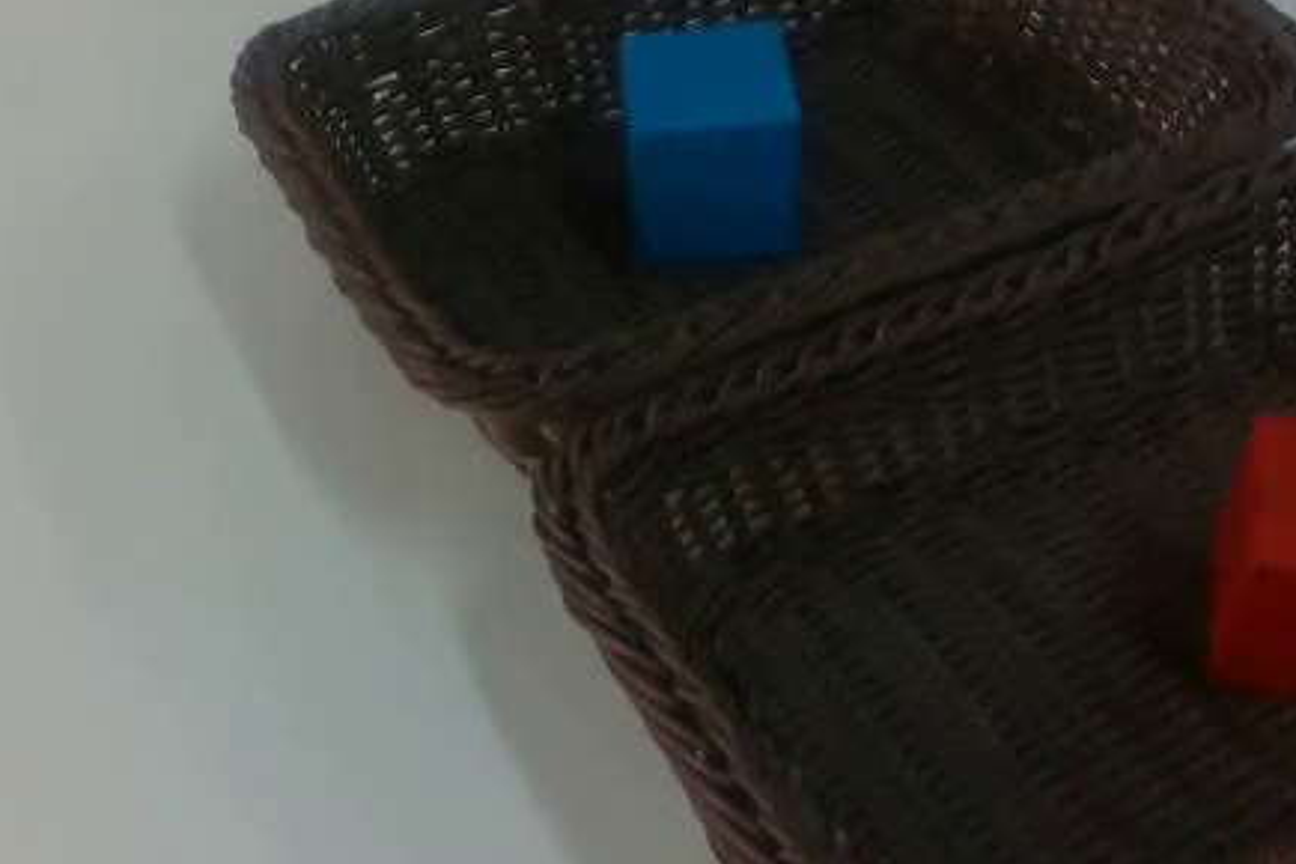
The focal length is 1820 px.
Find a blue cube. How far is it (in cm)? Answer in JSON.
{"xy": [713, 111], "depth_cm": 53.0}
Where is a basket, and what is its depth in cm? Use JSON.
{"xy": [883, 564], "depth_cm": 49.1}
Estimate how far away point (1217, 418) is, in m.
0.520
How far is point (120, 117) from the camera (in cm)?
65.7
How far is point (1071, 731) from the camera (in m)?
0.454
